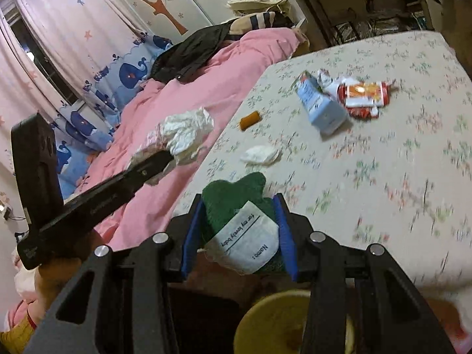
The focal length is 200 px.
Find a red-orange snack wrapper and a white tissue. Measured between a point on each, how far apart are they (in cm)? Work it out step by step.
Red-orange snack wrapper: pixel (364, 93), depth: about 25.3 cm
White tissue: pixel (260, 155), depth: about 30.7 cm
Difference across the image: about 18.1 cm
Depth difference = 30.7 - 25.3 = 5.4 cm
Straight-line distance = sqrt(difference across the image^2 + depth difference^2) = sqrt(18.1^2 + 5.4^2) = 18.9 cm
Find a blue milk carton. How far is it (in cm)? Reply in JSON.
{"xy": [321, 107], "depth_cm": 24.0}
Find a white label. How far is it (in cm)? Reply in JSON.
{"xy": [242, 225], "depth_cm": 9.8}
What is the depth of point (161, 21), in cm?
144.2
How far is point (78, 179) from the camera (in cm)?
106.5
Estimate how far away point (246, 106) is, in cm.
48.0
